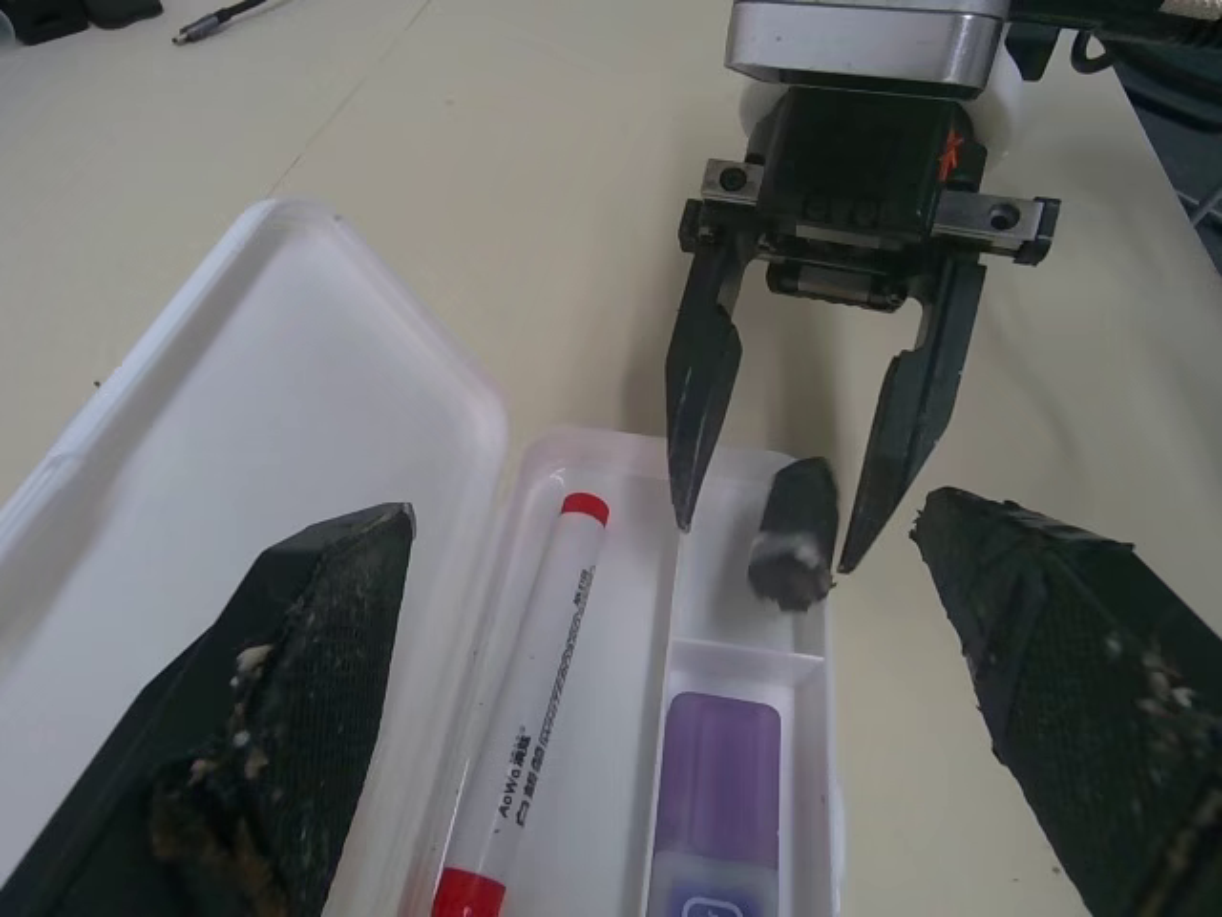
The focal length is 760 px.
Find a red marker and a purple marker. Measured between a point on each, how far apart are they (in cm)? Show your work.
Red marker: at (503, 782), depth ~ 16.7 cm
Purple marker: at (718, 793), depth ~ 16.0 cm
Gap across the image ~ 4.7 cm
Depth gap = 16.7 - 16.0 = 0.7 cm
Straight-line distance = sqrt(gap across the image**2 + depth gap**2) = sqrt(4.7**2 + 0.7**2) = 4.8 cm
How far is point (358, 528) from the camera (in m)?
0.090
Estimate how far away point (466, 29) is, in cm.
42.4
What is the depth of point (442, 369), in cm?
18.6
